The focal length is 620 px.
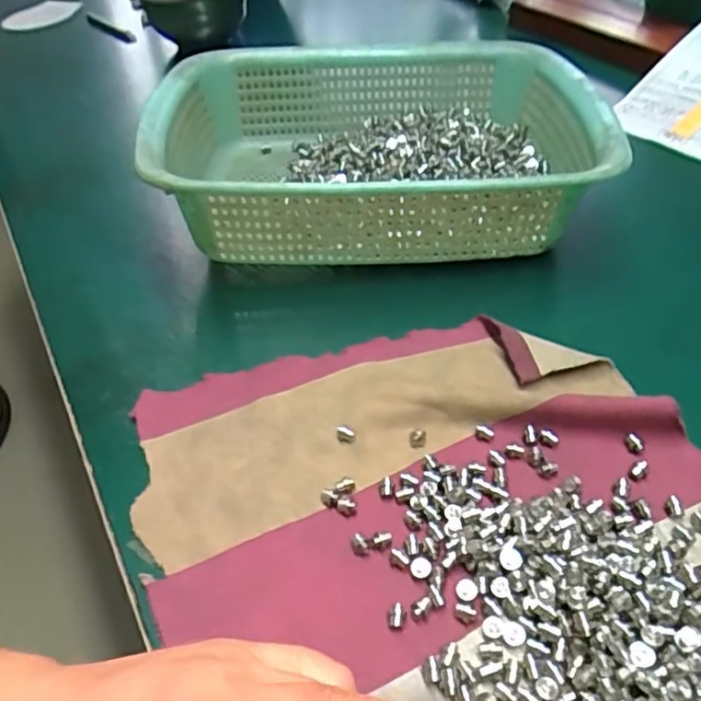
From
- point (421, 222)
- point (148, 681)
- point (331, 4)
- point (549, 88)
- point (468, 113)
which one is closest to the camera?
point (148, 681)

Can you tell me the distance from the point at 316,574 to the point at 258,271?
0.766ft

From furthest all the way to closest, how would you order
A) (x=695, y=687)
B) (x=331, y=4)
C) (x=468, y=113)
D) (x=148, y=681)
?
(x=331, y=4) > (x=468, y=113) > (x=695, y=687) > (x=148, y=681)

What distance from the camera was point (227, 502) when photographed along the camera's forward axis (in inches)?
11.53

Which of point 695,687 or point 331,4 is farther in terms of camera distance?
point 331,4

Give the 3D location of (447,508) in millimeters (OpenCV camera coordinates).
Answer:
(43, 70, 277)

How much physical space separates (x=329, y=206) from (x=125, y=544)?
0.205 meters

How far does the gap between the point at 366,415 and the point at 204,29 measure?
613 millimetres

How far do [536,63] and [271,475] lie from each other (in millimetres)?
347

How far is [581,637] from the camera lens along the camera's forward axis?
0.760ft

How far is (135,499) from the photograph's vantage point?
298 mm

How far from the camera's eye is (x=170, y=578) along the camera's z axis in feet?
0.884

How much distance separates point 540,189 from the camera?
34.3 centimetres

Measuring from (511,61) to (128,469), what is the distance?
38.6 cm

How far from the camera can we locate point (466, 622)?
0.247 metres

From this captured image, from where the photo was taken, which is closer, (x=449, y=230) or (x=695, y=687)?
(x=695, y=687)

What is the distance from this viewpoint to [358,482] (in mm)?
293

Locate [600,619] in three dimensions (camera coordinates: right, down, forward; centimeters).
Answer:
(9.5, 10.2, 23.5)

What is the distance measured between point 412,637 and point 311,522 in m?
0.067

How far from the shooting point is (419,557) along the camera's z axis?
0.863ft

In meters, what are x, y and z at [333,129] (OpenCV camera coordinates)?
(-0.014, -0.180, 0.505)

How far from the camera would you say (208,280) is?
430 mm

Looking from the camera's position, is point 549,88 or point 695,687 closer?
point 695,687
